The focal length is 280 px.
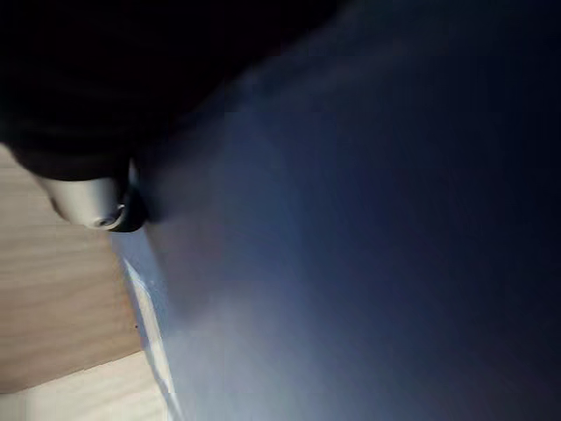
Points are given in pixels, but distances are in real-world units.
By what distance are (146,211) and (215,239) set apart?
4.9 centimetres

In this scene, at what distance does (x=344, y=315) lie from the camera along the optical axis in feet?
0.16

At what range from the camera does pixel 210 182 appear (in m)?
0.07

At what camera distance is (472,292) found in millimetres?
32

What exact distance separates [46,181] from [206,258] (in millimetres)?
51

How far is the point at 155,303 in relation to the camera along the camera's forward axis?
0.14 m

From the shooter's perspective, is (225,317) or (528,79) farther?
(225,317)

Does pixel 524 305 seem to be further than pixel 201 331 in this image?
No

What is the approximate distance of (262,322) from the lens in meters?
0.07

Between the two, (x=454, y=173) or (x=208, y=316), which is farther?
(x=208, y=316)

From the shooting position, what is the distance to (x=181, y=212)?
8.8 centimetres

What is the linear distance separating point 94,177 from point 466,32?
0.09 meters

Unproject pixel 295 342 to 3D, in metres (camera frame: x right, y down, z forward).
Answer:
(0.006, 0.026, 0.060)

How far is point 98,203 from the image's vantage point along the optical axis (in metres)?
0.09

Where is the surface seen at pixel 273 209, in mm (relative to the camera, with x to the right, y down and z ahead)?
(1, -3, 54)

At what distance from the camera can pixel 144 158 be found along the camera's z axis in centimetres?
9.5

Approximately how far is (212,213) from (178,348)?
8.5 centimetres

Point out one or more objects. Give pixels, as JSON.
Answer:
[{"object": "blue folder", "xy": [368, 246]}]
